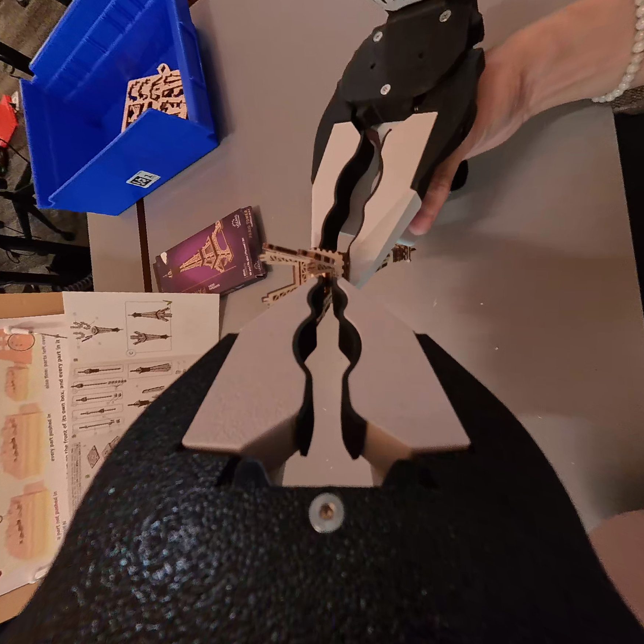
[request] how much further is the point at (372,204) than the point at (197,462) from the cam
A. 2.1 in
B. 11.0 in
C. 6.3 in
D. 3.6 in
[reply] D
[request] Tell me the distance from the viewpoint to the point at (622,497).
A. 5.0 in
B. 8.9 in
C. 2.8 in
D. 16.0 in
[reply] B
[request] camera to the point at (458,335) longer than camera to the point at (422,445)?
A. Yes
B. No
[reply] A
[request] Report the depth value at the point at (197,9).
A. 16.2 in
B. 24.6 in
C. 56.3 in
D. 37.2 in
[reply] A
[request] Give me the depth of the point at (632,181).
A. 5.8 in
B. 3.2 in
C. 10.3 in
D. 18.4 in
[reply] C
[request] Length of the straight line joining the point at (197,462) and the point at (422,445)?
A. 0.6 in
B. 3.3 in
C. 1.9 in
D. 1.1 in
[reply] C
